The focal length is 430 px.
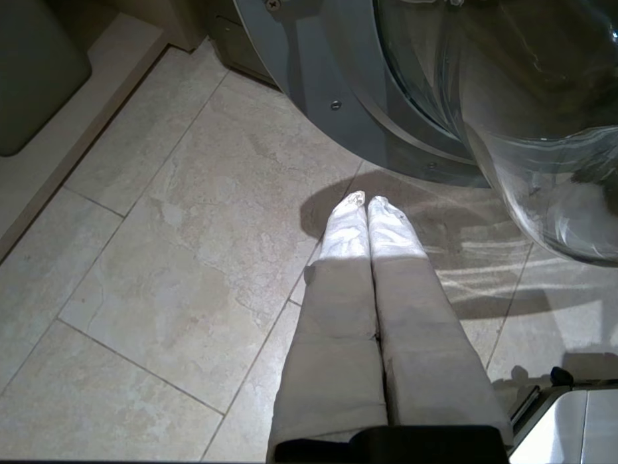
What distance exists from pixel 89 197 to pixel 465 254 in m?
0.740

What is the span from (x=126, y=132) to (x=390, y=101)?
2.533ft

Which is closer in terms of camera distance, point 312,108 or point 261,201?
point 312,108

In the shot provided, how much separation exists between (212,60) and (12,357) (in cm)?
71.6

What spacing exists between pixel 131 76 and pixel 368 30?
815 mm

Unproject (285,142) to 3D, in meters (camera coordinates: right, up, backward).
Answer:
(-0.048, 0.182, -0.884)

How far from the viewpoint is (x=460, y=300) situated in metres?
0.742

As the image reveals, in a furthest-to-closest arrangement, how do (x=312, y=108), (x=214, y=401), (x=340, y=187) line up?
(x=340, y=187)
(x=214, y=401)
(x=312, y=108)

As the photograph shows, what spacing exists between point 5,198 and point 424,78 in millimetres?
863

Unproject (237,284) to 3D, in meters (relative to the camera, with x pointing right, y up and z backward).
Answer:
(-0.131, -0.097, -0.793)

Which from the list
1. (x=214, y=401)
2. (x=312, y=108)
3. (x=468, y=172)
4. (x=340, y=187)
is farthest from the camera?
(x=340, y=187)

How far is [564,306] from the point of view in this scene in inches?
28.31

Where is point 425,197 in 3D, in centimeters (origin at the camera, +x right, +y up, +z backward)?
(22.3, 6.5, -81.2)

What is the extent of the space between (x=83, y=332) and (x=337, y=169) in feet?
1.846

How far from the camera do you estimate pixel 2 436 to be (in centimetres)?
74.1

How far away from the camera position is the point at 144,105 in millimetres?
943

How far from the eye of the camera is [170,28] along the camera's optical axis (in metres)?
0.932

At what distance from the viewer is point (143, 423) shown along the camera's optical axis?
2.385 ft

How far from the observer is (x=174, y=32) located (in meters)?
0.943

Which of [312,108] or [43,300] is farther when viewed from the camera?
[43,300]

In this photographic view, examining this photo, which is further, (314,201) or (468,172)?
(314,201)

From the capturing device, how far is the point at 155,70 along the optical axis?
97.2 centimetres

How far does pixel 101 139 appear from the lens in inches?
36.18
